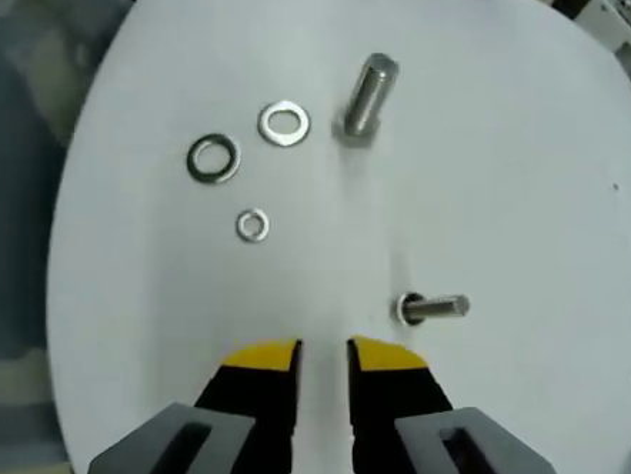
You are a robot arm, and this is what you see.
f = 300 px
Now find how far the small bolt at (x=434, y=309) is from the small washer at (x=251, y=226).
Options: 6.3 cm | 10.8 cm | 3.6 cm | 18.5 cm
10.8 cm
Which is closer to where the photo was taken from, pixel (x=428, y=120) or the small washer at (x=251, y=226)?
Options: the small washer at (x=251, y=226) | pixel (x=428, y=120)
the small washer at (x=251, y=226)
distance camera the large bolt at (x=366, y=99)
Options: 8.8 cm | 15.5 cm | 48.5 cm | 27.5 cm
15.5 cm
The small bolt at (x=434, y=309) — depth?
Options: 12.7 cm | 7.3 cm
12.7 cm
